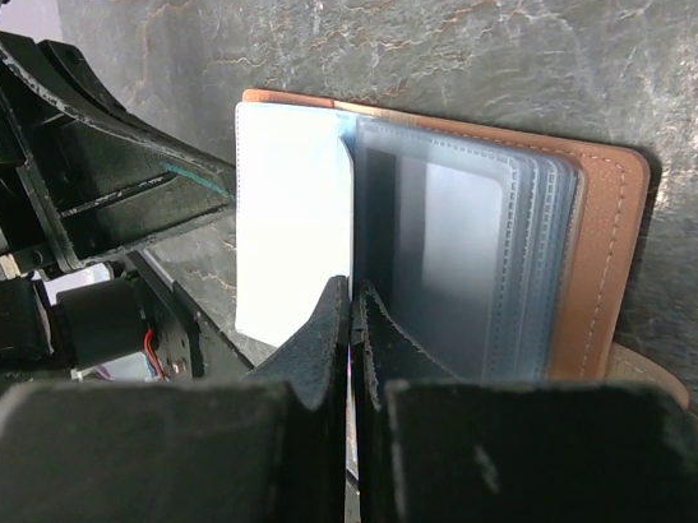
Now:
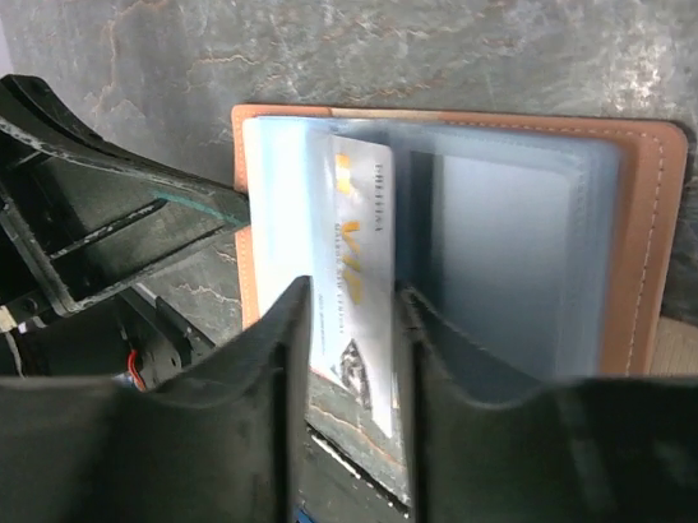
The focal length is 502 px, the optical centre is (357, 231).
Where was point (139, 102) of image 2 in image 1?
[164, 97]
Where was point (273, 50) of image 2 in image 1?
[271, 54]
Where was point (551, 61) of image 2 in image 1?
[494, 76]
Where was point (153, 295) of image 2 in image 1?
[171, 279]
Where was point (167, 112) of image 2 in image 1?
[186, 108]
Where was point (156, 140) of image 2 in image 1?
[177, 134]
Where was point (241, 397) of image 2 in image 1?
on the gripper
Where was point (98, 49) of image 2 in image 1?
[134, 46]
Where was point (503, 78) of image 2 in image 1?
[455, 90]
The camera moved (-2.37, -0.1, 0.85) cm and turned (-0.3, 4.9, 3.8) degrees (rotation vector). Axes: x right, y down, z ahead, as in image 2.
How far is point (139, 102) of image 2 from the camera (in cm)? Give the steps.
In image 1: (164, 97)
Lens distortion: small
Corrected for the turn = (164, 97) rotated by (0.3, -4.9, -3.8) degrees = (104, 104)
Shift in x = 104 - 139 = -35 px
Pixels from centre = 104 - 357 = -253 px
Depth = (focal length * move right - pixels from centre * move ahead) / shift = (502 * (-2.37) - (-253) * 0.85) / (-35) = (-1189.74 - (-215.05)) / (-35) = -974.69 / (-35) = 27.8 cm
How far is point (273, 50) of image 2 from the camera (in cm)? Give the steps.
In image 1: (271, 54)
Lens distortion: small
Corrected for the turn = (271, 54) rotated by (0.3, -4.9, -3.8) degrees = (214, 55)
Shift in x = 214 - 273 = -59 px
Pixels from centre = 214 - 357 = -143 px
Depth = (focal length * move right - pixels from centre * move ahead) / shift = (502 * (-2.37) - (-143) * 0.85) / (-59) = (-1189.74 - (-121.55)) / (-59) = -1068.19 / (-59) = 18.1 cm
